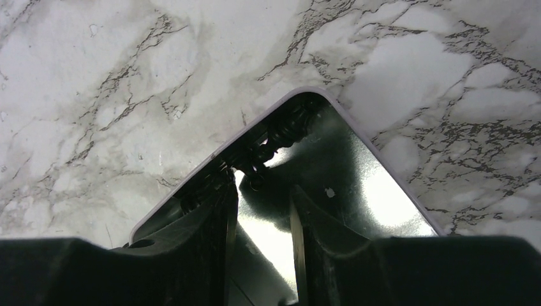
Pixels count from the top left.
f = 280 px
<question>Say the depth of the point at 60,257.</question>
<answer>It's 1.3 inches away.</answer>
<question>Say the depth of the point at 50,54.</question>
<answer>It's 7.2 inches away.</answer>
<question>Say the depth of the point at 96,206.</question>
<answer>It's 7.6 inches away.</answer>
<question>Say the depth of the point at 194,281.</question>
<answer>It's 2.8 inches away.</answer>
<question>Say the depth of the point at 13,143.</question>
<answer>It's 8.0 inches away.</answer>
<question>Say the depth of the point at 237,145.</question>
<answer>It's 5.8 inches away.</answer>
